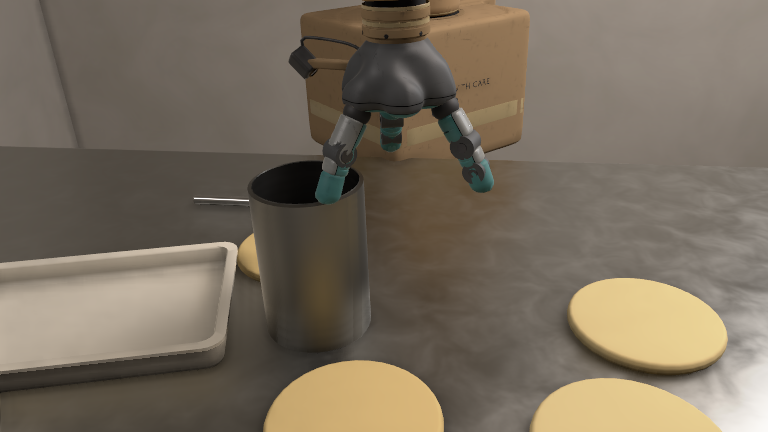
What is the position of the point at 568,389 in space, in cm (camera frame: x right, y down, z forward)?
(18.0, 16.9, 61.5)

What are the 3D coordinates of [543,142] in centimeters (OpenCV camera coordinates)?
(66.2, -30.5, 261.6)

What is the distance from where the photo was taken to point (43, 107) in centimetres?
274.2

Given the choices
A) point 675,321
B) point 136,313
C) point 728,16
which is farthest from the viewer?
point 728,16

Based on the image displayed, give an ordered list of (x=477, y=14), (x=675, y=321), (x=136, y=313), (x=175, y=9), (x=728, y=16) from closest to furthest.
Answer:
(x=675, y=321)
(x=136, y=313)
(x=477, y=14)
(x=728, y=16)
(x=175, y=9)

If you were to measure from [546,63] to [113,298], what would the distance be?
6.764ft

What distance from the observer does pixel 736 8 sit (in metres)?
2.276

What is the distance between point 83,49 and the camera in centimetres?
275.7

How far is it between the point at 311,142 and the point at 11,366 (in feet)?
7.200

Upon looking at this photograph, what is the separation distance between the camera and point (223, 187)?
1.116m

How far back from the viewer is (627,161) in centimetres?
259.6

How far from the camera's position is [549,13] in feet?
7.825

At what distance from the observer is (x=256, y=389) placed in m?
0.652

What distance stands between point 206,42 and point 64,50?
0.670 metres

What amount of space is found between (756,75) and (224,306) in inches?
93.19

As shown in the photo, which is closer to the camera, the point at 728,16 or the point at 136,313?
the point at 136,313

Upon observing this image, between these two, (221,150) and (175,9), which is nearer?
(175,9)

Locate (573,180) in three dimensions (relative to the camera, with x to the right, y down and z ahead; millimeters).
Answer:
(329, -62, 1092)

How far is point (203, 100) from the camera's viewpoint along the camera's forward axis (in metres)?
2.776

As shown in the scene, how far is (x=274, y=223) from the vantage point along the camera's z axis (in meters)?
0.636

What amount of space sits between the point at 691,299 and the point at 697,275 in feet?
0.284

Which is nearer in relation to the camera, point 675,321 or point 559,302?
point 675,321

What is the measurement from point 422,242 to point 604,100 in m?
1.851
